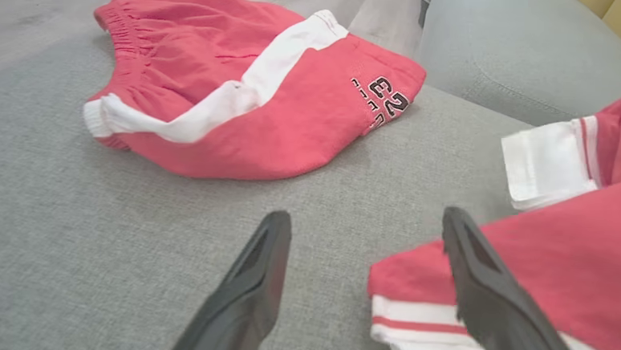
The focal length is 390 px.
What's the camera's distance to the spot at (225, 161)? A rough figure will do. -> I'd say 22 cm.
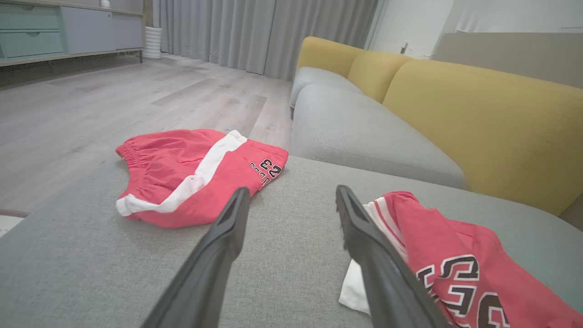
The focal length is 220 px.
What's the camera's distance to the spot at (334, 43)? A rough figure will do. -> I'd say 265 cm.
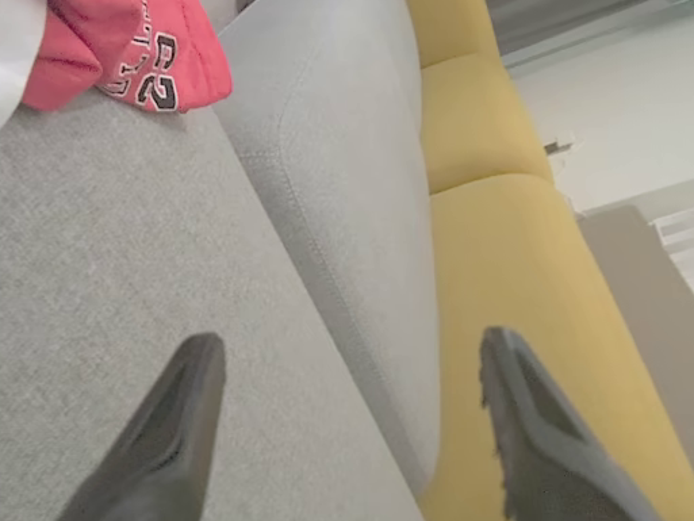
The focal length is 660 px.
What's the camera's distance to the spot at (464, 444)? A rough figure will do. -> I'd say 99 cm.
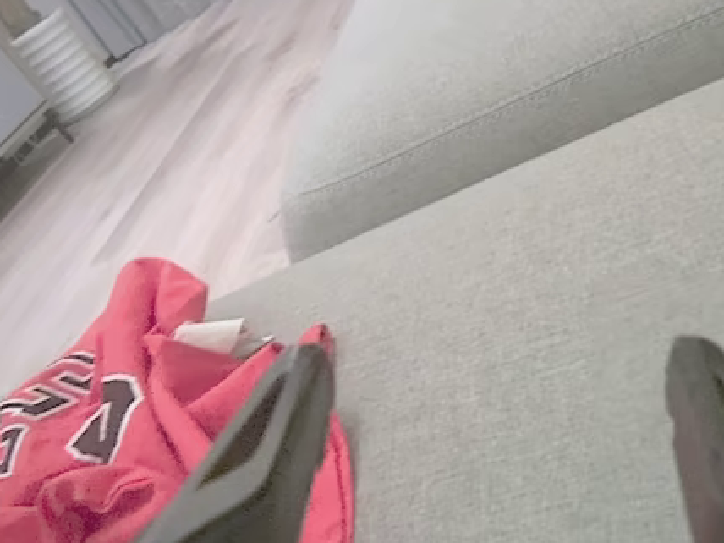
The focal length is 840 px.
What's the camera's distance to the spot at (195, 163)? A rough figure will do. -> I'd say 223 cm.
